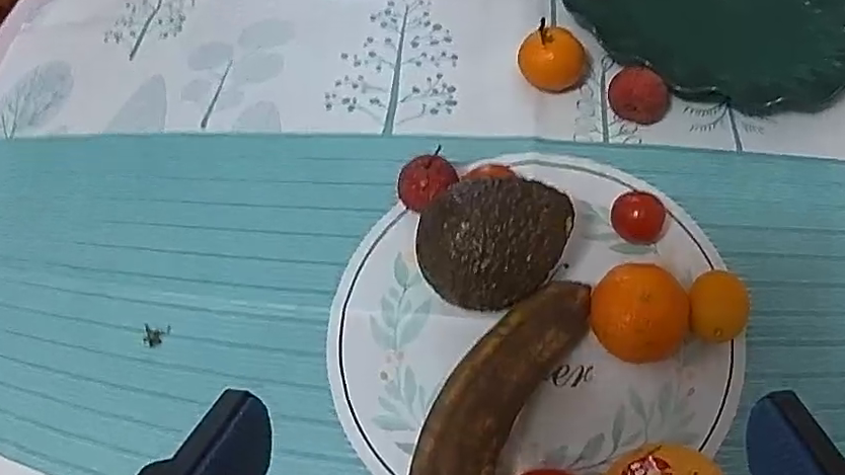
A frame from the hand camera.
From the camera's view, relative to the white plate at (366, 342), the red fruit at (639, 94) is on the right.
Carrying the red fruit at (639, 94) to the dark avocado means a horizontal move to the left in the frame.
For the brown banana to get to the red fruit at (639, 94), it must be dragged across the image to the right.
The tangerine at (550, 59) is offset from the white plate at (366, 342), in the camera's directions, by 9.5 cm right, 15.4 cm up and 5.5 cm forward.
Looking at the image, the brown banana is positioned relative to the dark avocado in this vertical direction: down.
